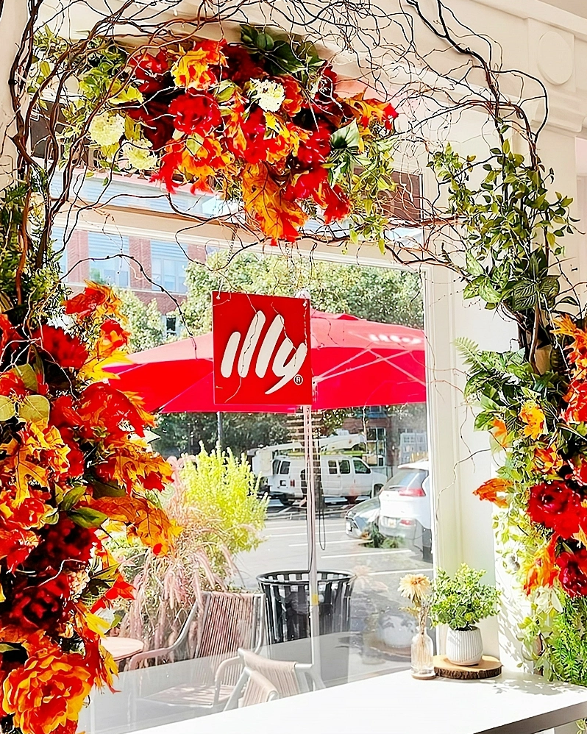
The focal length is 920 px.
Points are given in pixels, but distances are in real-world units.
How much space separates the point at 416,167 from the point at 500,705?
1.45 m

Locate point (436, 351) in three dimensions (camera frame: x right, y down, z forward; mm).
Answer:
(412, -45, 2650)

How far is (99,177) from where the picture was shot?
2.02m

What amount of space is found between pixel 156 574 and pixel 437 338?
108cm

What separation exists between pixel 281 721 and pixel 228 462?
608 mm

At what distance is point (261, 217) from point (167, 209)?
39 cm

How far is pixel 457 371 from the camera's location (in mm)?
2625

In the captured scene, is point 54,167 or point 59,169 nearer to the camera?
point 54,167

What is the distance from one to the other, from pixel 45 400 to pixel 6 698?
15.8 inches

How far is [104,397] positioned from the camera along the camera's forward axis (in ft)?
4.56

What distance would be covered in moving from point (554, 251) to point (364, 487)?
2.58 ft

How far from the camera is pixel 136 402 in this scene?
144cm

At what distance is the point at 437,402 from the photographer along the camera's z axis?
8.62ft

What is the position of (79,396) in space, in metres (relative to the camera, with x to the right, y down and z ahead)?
(-0.33, 0.05, 1.41)

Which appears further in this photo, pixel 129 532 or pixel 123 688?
pixel 123 688

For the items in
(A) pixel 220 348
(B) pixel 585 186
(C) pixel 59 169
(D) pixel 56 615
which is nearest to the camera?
(D) pixel 56 615

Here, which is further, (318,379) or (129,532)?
(318,379)

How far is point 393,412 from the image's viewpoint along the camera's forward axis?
8.36ft

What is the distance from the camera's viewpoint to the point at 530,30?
2.44 m

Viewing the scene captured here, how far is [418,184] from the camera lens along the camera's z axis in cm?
269

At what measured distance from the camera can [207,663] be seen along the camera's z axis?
7.05 feet

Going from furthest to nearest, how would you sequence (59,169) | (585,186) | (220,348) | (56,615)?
(585,186), (220,348), (59,169), (56,615)

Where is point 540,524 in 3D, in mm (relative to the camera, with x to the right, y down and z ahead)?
(587, 373, 2169)
